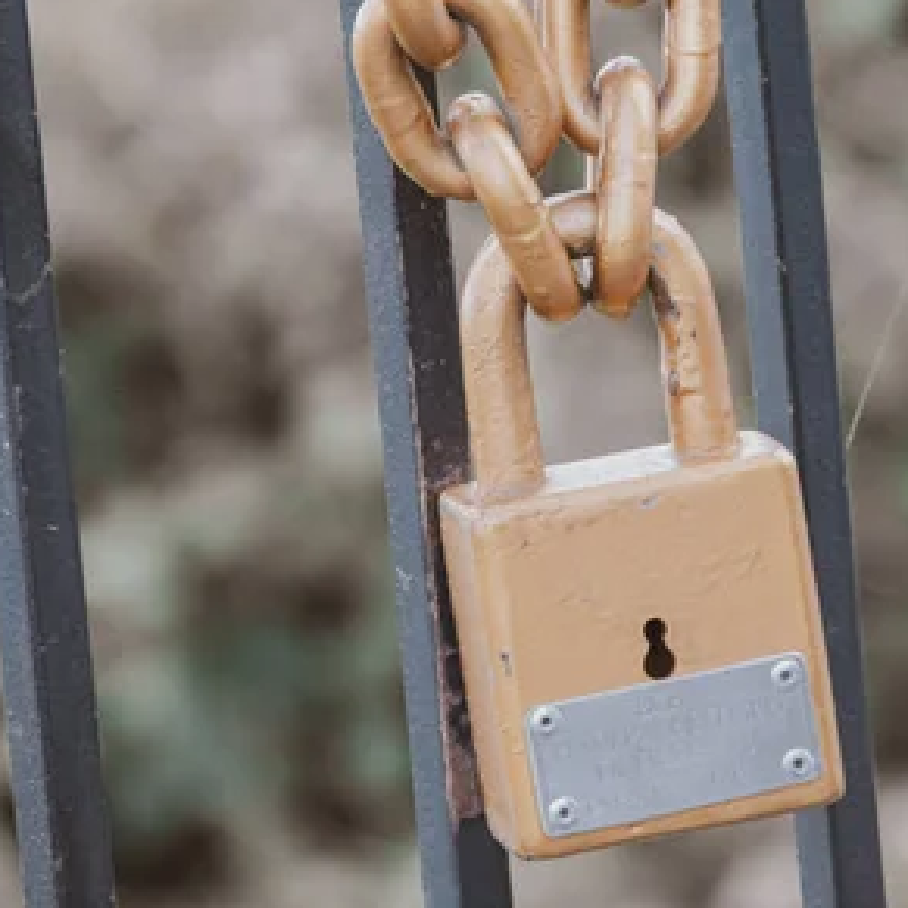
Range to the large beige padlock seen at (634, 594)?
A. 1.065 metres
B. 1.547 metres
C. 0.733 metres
A. 1.065 metres
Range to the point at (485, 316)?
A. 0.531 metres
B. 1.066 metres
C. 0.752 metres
B. 1.066 metres
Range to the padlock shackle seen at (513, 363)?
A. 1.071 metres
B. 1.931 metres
A. 1.071 metres
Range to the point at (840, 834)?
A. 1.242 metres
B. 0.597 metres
A. 1.242 metres
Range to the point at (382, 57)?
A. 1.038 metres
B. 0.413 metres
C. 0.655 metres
A. 1.038 metres
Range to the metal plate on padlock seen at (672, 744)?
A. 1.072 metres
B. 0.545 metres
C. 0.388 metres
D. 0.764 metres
A. 1.072 metres
